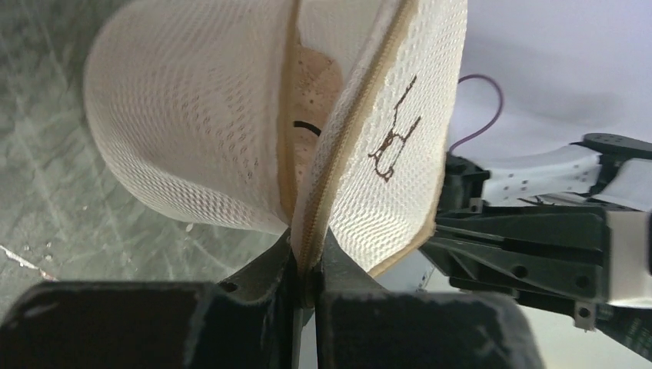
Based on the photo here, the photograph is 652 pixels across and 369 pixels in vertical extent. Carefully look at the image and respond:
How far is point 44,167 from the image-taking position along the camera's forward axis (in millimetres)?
196

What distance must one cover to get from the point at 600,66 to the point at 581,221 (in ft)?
1.502

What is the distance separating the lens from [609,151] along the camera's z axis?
0.472 metres

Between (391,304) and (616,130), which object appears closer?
(391,304)

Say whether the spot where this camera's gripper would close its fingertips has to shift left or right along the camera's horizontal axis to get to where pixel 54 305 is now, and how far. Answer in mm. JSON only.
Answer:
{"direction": "left", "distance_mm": 21}

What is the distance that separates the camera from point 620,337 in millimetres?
242

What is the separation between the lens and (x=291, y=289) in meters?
0.091

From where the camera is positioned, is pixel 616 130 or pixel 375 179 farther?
pixel 616 130

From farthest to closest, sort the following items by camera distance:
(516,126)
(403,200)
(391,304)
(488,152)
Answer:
(488,152) → (516,126) → (403,200) → (391,304)

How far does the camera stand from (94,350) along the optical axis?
30 millimetres

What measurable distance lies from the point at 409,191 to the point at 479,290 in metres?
0.121

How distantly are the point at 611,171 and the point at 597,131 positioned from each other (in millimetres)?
162

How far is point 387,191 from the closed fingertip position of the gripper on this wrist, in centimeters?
5.0

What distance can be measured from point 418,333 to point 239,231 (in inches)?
12.41

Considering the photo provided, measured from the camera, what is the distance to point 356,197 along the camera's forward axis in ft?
0.524

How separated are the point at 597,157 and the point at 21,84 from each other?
0.630 meters

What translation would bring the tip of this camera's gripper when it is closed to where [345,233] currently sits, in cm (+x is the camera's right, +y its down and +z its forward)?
(1.6, 0.5, 1.4)

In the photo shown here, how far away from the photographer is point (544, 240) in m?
0.212

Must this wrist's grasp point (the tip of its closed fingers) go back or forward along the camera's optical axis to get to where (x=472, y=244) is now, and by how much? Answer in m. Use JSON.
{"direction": "forward", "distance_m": 0.073}

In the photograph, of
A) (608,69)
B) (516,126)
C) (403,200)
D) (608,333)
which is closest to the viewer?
(403,200)

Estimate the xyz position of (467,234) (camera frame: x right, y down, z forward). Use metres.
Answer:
(0.097, 0.033, 0.227)

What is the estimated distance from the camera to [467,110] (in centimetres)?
71.1

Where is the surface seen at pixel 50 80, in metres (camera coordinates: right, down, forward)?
(-0.158, -0.061, 0.189)

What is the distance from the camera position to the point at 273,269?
0.289ft

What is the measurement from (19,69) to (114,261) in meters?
0.135

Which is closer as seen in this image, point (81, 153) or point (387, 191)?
point (387, 191)

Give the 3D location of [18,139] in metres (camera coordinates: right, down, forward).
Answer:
(-0.172, -0.026, 0.184)
